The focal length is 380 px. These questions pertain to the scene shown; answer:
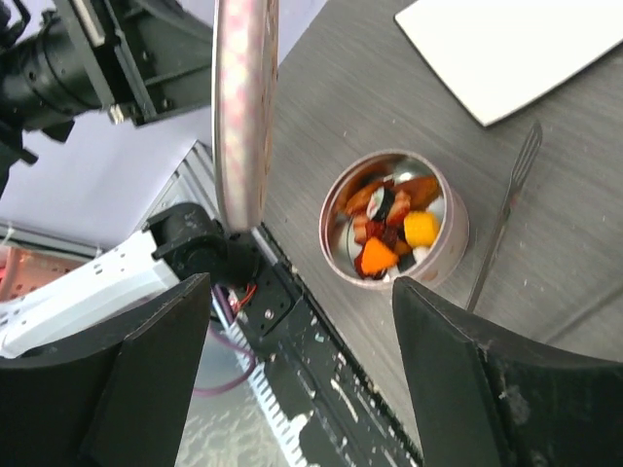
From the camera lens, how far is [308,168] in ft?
1.736

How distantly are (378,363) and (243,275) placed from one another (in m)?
0.205

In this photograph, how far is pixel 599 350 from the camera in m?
0.289

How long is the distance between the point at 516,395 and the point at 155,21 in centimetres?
25.8

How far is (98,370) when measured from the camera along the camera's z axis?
7.1 cm

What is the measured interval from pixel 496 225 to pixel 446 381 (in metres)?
0.305

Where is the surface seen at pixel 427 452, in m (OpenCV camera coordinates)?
(0.035, 0.061, 0.108)

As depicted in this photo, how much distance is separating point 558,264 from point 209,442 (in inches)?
18.00

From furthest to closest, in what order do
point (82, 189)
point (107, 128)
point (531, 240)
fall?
point (82, 189) → point (107, 128) → point (531, 240)

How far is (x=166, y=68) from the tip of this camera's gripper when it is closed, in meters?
0.171

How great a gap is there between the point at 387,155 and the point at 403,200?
49 millimetres

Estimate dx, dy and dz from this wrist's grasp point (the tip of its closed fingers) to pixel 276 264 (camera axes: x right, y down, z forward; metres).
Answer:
(-0.037, 0.017, 0.366)

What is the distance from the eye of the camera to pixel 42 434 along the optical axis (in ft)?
0.194

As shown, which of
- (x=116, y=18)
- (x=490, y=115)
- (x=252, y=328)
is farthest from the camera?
(x=252, y=328)

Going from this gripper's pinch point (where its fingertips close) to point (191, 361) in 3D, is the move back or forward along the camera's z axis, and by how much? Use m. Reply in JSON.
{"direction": "back", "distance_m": 0.025}

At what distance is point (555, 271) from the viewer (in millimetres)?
319

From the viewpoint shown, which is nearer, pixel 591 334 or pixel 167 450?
pixel 167 450

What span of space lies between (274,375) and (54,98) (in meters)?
0.359

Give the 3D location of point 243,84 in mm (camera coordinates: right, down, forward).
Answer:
(-20, -50, 123)

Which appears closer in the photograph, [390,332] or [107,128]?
[390,332]

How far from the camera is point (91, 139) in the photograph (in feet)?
2.054

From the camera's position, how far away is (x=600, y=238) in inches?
12.08

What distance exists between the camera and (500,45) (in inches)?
15.28

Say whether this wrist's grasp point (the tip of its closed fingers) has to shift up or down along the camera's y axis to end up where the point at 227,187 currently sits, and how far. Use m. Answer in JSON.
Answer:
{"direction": "up", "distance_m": 0.037}

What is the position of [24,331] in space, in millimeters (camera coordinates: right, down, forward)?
(-287, 95, 385)

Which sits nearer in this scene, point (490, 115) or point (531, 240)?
point (531, 240)

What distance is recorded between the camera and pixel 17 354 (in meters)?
0.391
